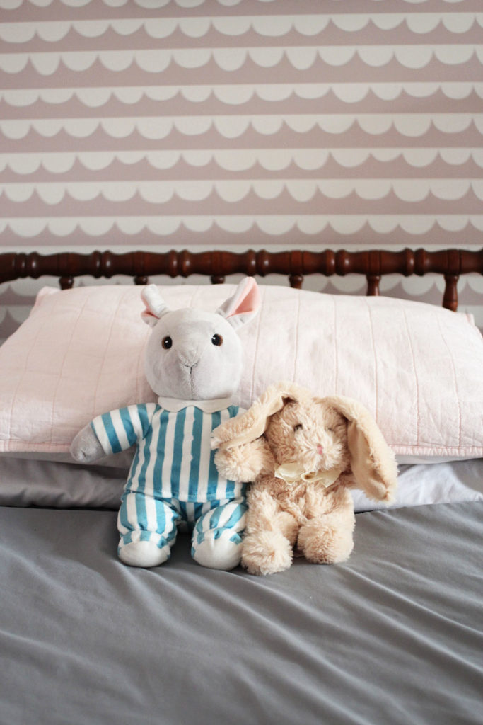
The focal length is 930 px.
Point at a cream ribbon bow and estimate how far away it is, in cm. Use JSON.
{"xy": [303, 475], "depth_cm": 105.5}
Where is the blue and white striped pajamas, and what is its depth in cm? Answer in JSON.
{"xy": [172, 476], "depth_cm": 106.4}
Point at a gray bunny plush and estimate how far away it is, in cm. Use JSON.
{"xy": [179, 434], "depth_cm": 109.0}
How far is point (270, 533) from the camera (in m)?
1.006
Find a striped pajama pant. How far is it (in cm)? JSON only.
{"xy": [181, 517], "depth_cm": 107.8}
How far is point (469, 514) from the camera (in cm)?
110.3
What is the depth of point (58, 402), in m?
1.168
